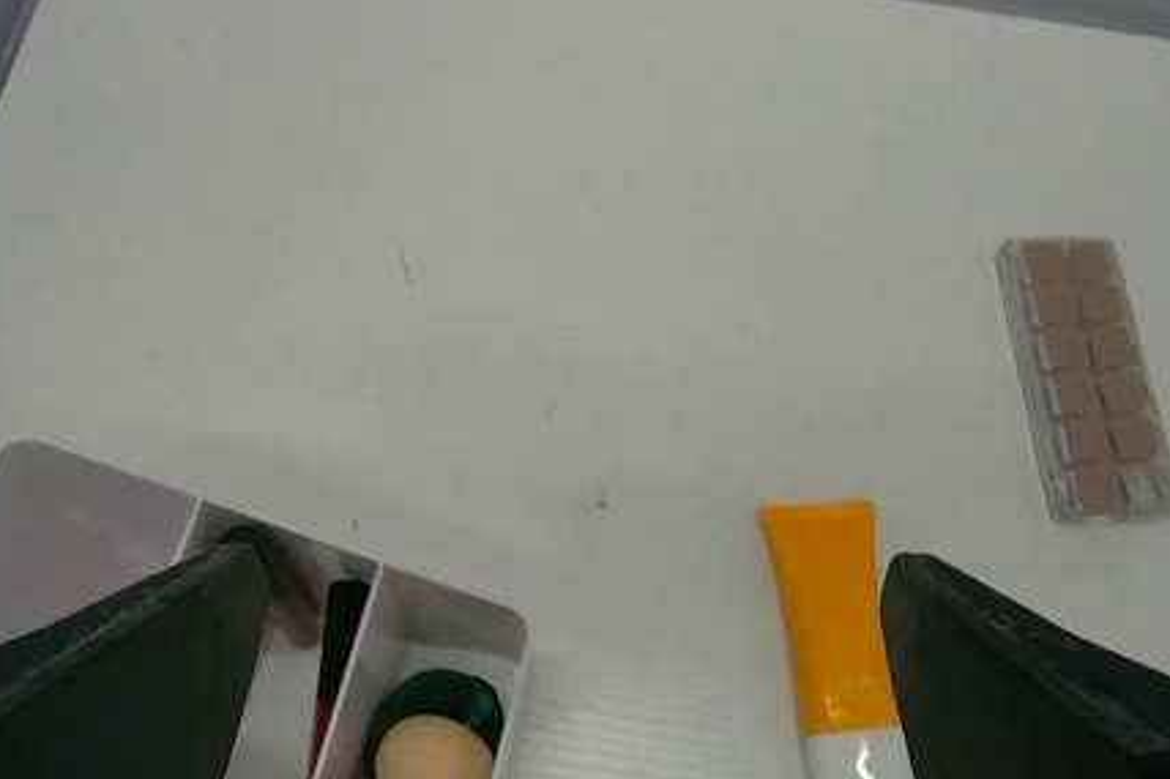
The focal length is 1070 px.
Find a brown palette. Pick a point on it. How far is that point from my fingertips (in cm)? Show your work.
Where the fingertips would meet: pixel (572, 570), depth ≈ 14.9 cm
Brown palette: pixel (1081, 362), depth ≈ 44.7 cm
Ahead = object depth − fingertip depth = 44.7 − 14.9 = 29.8 cm
Right of the fingertips ≈ 20.2 cm
Down from the fingertips ≈ -5.3 cm
Total distance = √(ahead² + right² + down²) = √(29.8² + 20.2² + (-5.3)²) = 36.4 cm
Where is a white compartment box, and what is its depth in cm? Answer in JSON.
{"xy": [61, 528], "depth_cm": 30.5}
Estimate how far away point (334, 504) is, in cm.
41.0
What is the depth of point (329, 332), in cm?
43.6
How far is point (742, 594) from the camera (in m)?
0.410
